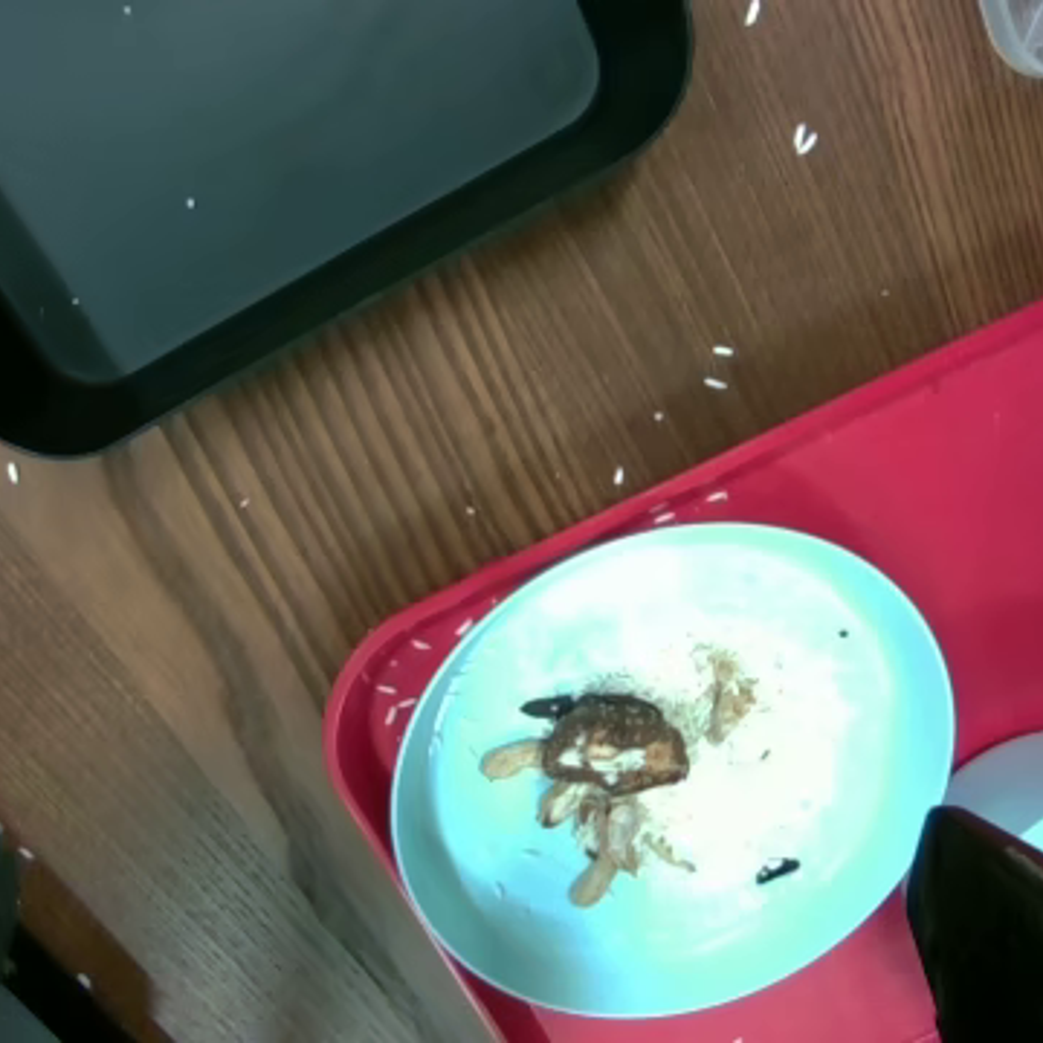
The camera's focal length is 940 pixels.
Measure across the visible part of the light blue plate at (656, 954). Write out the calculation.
Real size ≈ 18.3 cm
Edge pixels: (401, 861), (945, 680)
Apparent size = √((945 − 401)² + (861 − 680)²) = 573 px
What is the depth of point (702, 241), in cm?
26.5
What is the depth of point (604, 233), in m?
0.262
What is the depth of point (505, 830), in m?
0.314
